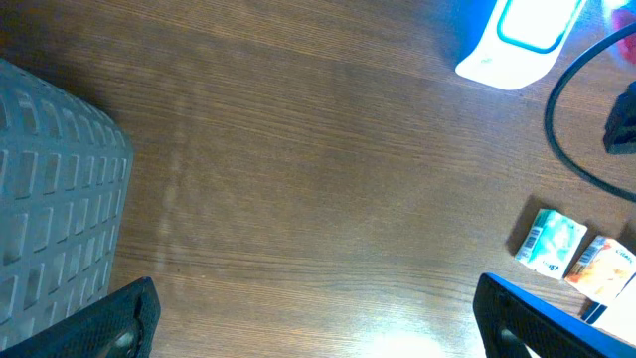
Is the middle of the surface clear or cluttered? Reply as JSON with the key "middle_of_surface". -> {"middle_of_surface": "clear"}
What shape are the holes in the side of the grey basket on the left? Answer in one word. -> Rectangular
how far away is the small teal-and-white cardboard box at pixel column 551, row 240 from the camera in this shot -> 0.398m.
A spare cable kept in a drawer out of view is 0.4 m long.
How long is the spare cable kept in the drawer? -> The spare cable in the drawer is 0.4 m long.
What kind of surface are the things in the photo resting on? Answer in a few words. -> A brown wood-grain surface
